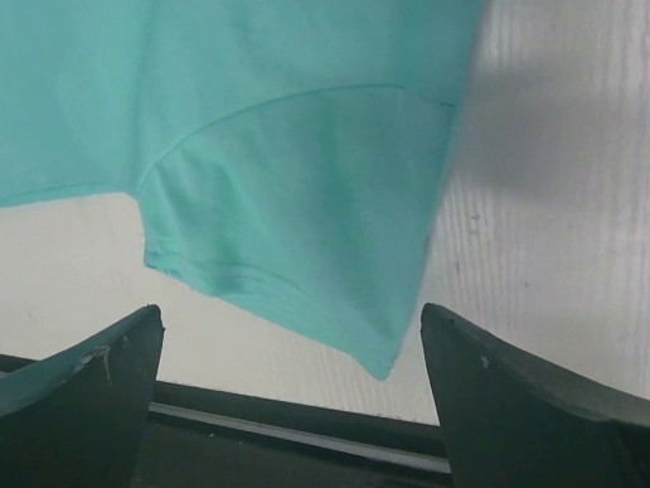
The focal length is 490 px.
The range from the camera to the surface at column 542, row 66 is 17.5 centimetres.
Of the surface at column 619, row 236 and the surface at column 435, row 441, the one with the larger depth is the surface at column 435, row 441.
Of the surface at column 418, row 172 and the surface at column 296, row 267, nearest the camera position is the surface at column 418, row 172.
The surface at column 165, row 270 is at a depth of 27.3 centimetres.
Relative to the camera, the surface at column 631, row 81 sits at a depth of 16.8 centimetres.
